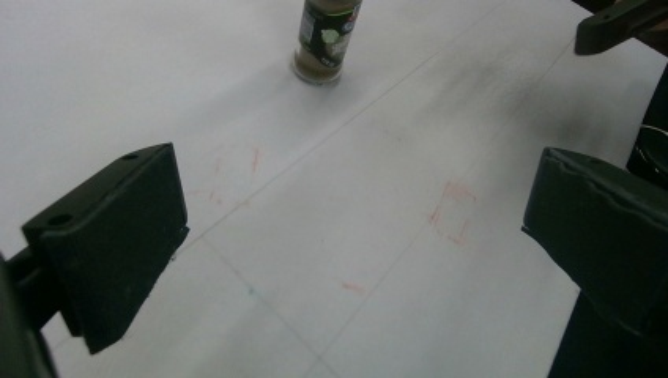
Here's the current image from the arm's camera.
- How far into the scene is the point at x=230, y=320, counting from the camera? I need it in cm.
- 17.4 cm
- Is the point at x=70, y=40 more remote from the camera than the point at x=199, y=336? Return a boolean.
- true
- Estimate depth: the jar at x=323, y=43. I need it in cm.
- 23.7 cm
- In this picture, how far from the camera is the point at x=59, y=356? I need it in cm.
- 15.0 cm
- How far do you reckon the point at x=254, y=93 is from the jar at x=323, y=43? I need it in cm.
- 6.2 cm
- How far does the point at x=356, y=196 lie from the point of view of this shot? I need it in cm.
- 23.0 cm
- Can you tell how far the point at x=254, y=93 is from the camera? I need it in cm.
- 25.2 cm
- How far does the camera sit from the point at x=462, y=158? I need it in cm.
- 27.0 cm
